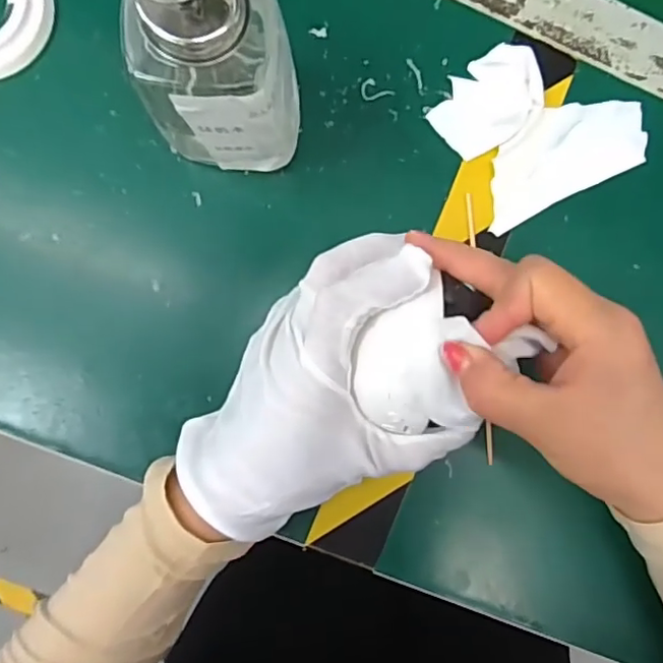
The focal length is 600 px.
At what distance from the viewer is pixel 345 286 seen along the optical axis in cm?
22.5

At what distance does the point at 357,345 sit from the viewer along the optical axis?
0.239 meters

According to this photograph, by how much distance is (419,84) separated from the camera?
321 millimetres

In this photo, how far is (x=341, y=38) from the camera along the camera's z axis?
32.5 centimetres

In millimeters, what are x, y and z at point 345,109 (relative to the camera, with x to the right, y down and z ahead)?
(9, -117, 321)

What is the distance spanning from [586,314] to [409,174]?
0.149 metres

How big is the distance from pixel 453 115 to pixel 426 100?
0.016m

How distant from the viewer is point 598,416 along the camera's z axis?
0.202 metres

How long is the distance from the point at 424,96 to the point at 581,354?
0.182 meters

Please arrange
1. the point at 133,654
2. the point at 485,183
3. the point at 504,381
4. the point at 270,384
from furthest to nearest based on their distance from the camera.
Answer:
the point at 485,183 → the point at 133,654 → the point at 270,384 → the point at 504,381

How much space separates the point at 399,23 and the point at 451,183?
91 millimetres

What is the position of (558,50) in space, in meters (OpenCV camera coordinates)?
(0.126, -0.154, 0.320)

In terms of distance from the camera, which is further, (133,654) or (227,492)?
(133,654)

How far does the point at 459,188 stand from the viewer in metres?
0.316

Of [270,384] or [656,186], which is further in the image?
[656,186]

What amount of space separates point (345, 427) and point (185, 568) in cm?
9.4

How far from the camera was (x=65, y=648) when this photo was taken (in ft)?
0.918

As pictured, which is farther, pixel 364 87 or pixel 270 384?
pixel 364 87

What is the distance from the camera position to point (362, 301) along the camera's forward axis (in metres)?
0.225

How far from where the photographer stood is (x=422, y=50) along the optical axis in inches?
12.70

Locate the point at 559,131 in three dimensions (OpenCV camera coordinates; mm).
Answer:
(124, -108, 313)

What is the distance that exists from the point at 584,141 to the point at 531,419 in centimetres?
18.1

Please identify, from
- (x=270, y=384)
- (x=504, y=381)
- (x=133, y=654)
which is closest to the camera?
(x=504, y=381)
